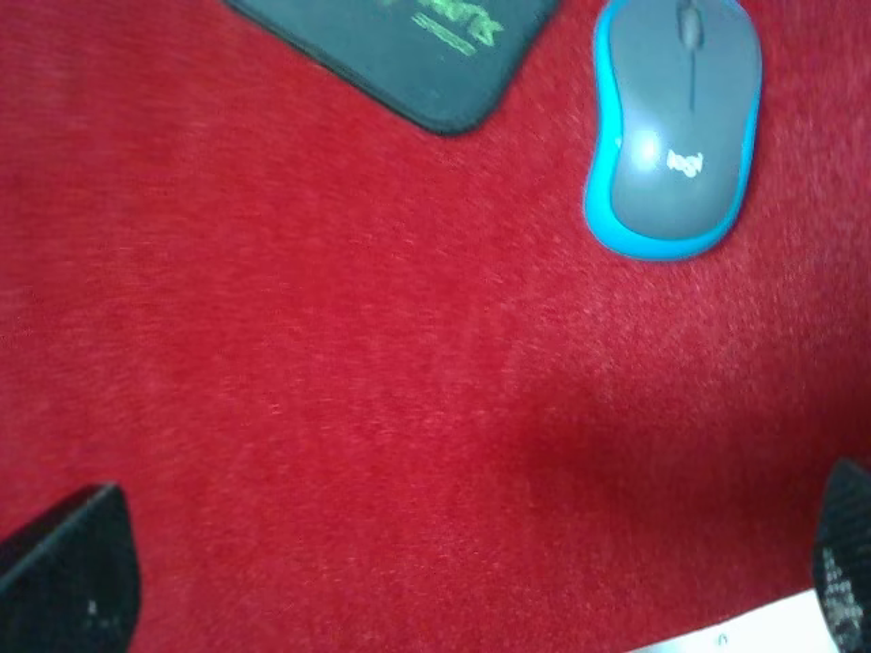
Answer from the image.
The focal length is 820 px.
Q: From where the fingers are now, what move reaches the mouse located at <678, 61>? Give all three directions.
A: It needs 7.4 centimetres to the right, 5.1 centimetres up and 18.1 centimetres forward.
